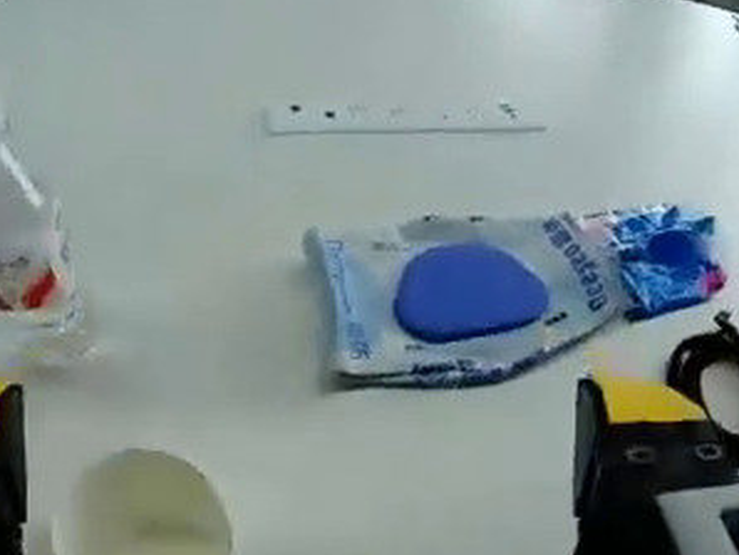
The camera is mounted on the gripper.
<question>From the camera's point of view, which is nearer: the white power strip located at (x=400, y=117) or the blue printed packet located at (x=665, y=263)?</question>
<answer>the blue printed packet</answer>
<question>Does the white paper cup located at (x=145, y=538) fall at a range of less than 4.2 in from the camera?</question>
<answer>no</answer>
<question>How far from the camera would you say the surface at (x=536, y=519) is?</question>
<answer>approx. 10.4 in</answer>
